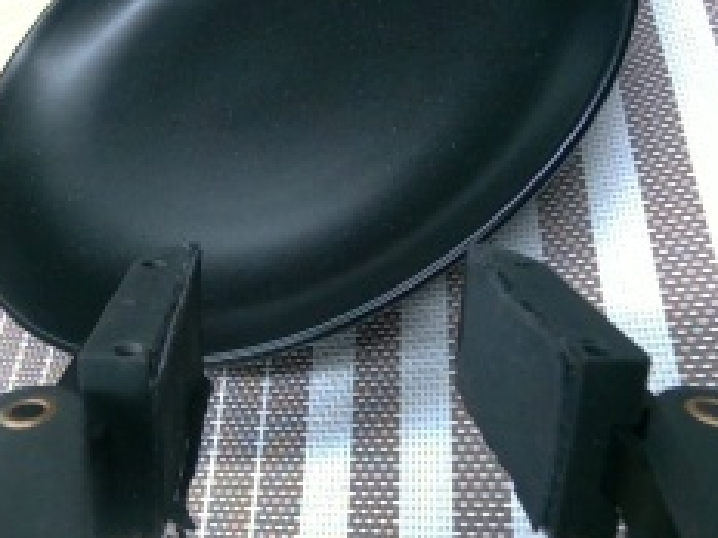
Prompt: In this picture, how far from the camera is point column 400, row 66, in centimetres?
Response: approx. 20.4 cm

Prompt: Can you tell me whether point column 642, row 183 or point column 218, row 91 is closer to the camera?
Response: point column 642, row 183

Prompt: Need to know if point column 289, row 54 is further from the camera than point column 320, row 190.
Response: yes

